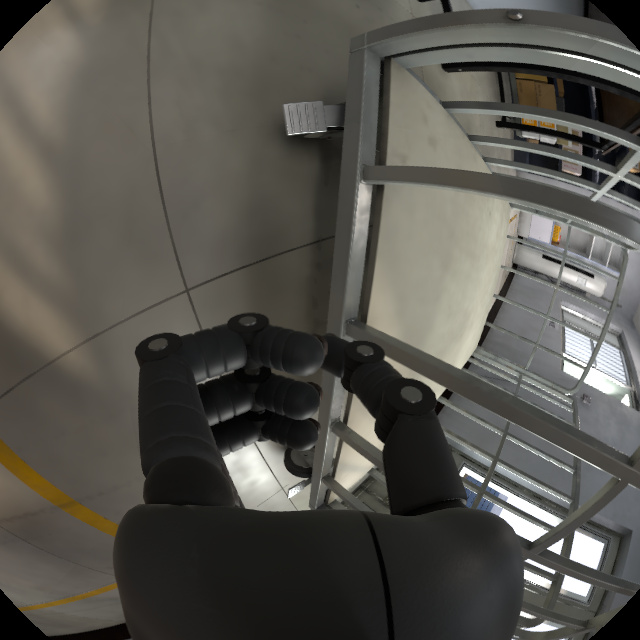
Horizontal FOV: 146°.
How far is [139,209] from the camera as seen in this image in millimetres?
204

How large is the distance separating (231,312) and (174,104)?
28.5 centimetres

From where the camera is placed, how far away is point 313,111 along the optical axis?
0.688ft

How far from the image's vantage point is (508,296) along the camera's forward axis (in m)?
2.717

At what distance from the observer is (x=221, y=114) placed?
21.5cm

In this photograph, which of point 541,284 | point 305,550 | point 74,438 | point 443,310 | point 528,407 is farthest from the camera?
point 541,284

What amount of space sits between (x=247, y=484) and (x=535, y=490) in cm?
170.7

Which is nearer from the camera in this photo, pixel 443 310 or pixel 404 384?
pixel 404 384

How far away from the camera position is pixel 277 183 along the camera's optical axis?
1.012 feet

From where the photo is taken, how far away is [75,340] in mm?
192

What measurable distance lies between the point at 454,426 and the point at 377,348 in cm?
168.4

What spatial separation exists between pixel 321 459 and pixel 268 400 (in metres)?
0.345

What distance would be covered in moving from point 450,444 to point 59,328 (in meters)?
1.849

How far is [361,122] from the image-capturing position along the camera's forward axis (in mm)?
180

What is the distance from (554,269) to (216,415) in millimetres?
4621

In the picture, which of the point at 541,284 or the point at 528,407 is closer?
the point at 528,407

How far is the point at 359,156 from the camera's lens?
19.5 cm

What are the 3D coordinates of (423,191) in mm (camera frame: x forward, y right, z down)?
(270, 130, -161)

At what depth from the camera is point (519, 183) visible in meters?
0.112

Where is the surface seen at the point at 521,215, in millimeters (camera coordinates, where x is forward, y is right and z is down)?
(2795, 3135, -1626)

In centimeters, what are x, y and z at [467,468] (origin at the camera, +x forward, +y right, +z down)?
(121.5, 93.8, 94.5)

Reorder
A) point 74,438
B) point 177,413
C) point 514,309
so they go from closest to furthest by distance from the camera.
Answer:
1. point 177,413
2. point 74,438
3. point 514,309
